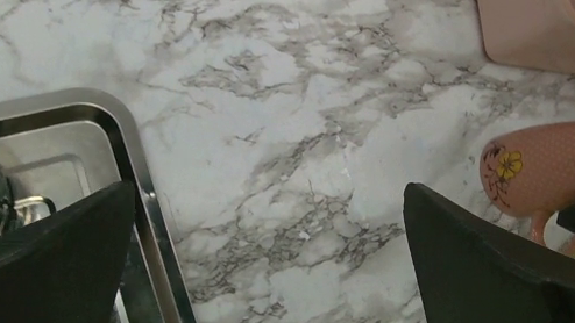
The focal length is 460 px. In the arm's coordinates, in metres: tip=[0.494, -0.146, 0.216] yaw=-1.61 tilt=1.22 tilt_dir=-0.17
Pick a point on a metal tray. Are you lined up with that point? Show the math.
Metal tray: at (69, 142)
Where the gripper would land if lowered vertically: (186, 246)
Error right in the picture ≈ -0.086 m
Error up in the picture ≈ 0.067 m
Picture right, in the arm's axes = (cos(yaw), sin(yaw)) = (cos(-1.61), sin(-1.61)) = (-0.039, -0.999)
Picture up, in the arm's axes = (-sin(yaw), cos(yaw)) = (0.999, -0.039)
Move = error right · picture right + error up · picture up = -0.086 · (-0.039, -0.999) + 0.067 · (0.999, -0.039) = (0.070, 0.083) m
Target = tip + move = (0.494, -0.146) + (0.070, 0.083) = (0.564, -0.063) m
Length of the move = √(0.070² + 0.083²) = 0.109 m
Lined up (within 0.02 m)? 0.109 ≥ 0.02, so no
